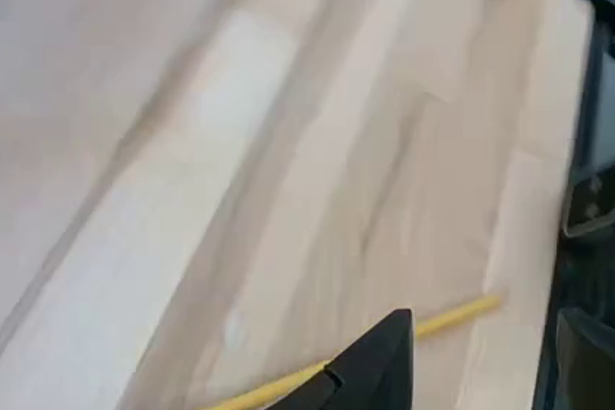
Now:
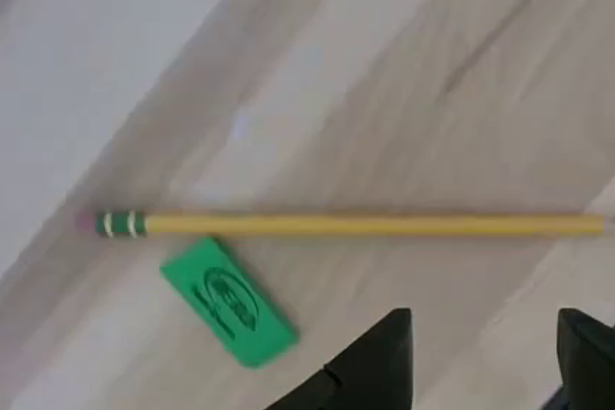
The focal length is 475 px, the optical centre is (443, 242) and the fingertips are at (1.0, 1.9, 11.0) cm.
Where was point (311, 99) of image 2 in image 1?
[277, 288]
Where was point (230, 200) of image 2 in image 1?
[239, 382]
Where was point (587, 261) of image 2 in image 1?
[500, 326]
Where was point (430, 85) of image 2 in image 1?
[352, 250]
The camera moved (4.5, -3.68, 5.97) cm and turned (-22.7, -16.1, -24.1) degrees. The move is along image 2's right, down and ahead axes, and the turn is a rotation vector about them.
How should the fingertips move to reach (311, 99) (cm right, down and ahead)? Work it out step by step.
Same point in image 1: (277, 288)
Lens distortion: small
Corrected for the turn = (277, 288) rotated by (22.7, 16.1, 24.1) degrees = (445, 56)
Disparity in x = 445 - 311 = 134 px
Pixels from centre = 445 - 443 = 2 px
Depth = (focal length × move right - pixels from centre × move ahead) / disparity = (475 × 4.5 - 2 × 5.97) / 134 = (2137.5 - 11.94) / 134 = 2125.56 / 134 = 15.9 cm
Right of the camera = (x - centre x) × depth / focal length = (311 - 443) × 15.9 / 475 = -4.4 cm
Down from the camera = (y - centre y) × depth / focal length = (99 - 242) × 15.9 / 475 = -4.8 cm
Offset = (right, down, depth) - fingertips = (-4.4, -4.8, 15.9) - (1.0, 1.9, 11.0) = (-5.4, -6.7, 4.9) cm
Between the fingers? no
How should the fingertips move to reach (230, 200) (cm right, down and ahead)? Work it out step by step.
Same point in image 1: (239, 382)
Lens distortion: small
Corrected for the turn = (239, 382) rotated by (22.7, 16.1, 24.1) degrees = (385, 130)
Disparity in x = 385 - 230 = 155 px
Pixels from centre = 385 - 443 = -58 px
Depth = (focal length × move right - pixels from centre × move ahead) / disparity = (475 × 4.5 - (-58) × 5.97) / 155 = (2137.5 - (-346.26)) / 155 = 2483.76 / 155 = 16.0 cm
Right of the camera = (x - centre x) × depth / focal length = (230 - 443) × 16.0 / 475 = -7.2 cm
Down from the camera = (y - centre y) × depth / focal length = (200 - 242) × 16.0 / 475 = -1.4 cm
Offset = (right, down, depth) - fingertips = (-7.2, -1.4, 16.0) - (1.0, 1.9, 11.0) = (-8.2, -3.3, 5.0) cm
Between the fingers? no
